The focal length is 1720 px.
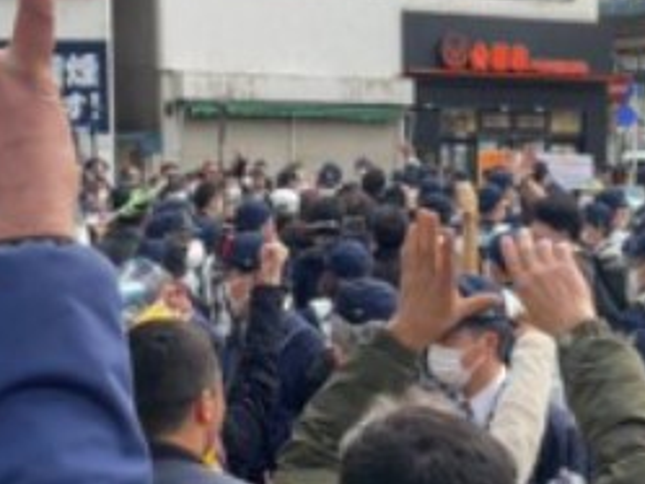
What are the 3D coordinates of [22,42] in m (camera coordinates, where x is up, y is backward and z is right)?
(0.16, -1.44, -0.25)

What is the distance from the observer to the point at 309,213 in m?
13.8

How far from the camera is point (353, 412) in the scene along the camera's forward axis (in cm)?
389

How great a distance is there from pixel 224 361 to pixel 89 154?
1905 centimetres

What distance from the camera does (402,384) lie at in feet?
12.7

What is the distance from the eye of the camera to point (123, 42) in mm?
35702

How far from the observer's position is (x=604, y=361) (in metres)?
3.39

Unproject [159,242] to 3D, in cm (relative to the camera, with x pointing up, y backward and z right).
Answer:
(0, -1137, -107)

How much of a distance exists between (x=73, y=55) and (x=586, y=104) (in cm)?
1486

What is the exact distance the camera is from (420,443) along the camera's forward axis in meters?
2.85

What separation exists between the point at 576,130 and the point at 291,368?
34295 millimetres

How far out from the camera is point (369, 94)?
121ft

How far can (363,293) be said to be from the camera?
7.79 meters

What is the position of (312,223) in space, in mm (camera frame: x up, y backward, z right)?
(135, -13241, -76)

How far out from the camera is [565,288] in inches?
133

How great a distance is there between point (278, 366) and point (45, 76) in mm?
6712

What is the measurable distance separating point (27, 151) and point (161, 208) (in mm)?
12540

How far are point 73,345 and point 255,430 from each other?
22.7 feet
